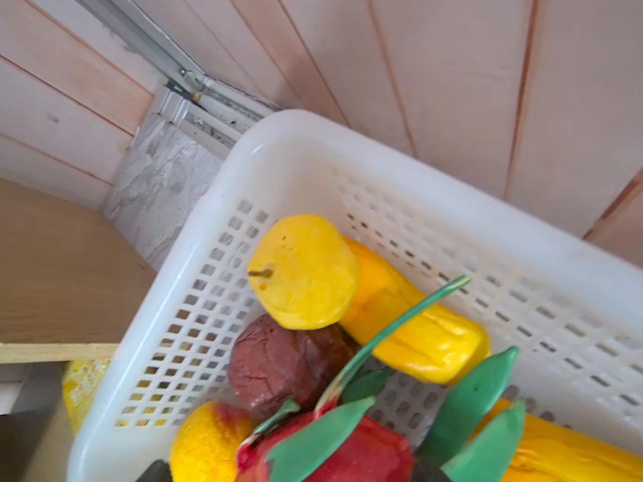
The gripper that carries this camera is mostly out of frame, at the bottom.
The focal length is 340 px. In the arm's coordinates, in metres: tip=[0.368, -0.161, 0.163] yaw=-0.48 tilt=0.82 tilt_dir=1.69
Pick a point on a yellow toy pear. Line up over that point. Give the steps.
Yellow toy pear: at (303, 272)
Spot straight below the gripper: (356, 434)
Error right in the image: about -0.019 m
Error up in the image: about 0.065 m
Image right, in the arm's axes = (cos(yaw), sin(yaw)) = (cos(-0.48), sin(-0.48)) = (0.887, -0.462)
Image up, in the arm's axes = (-sin(yaw), cos(yaw)) = (0.462, 0.887)
Move = error right * image right + error up * image up = -0.019 * (0.887, -0.462) + 0.065 * (0.462, 0.887) = (0.013, 0.066) m
Target = tip + move = (0.368, -0.161) + (0.013, 0.066) = (0.381, -0.095) m
Distance to move = sqrt(0.013^2 + 0.066^2) = 0.067 m
Lined up already (within 0.02 m)? 0.067 >= 0.02, so no
